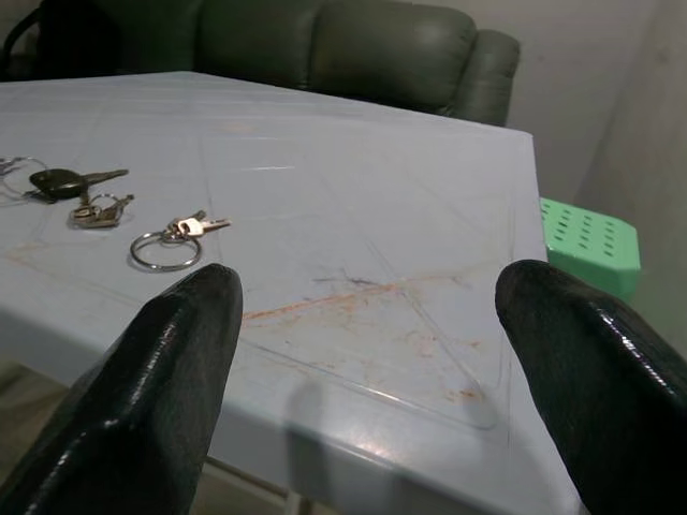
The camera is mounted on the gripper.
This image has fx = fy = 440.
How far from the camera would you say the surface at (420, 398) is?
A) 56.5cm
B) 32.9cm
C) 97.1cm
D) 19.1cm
D
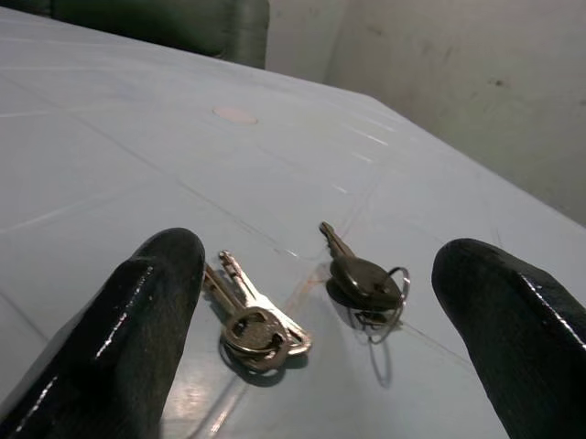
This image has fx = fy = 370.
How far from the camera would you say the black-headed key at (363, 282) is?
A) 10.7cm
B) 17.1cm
B
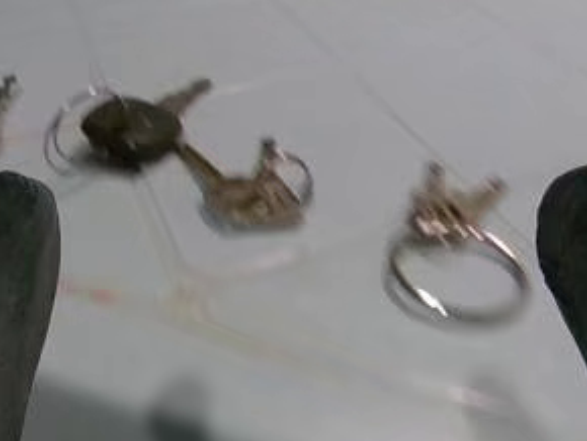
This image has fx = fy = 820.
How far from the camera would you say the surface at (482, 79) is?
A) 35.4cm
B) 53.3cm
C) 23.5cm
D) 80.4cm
A
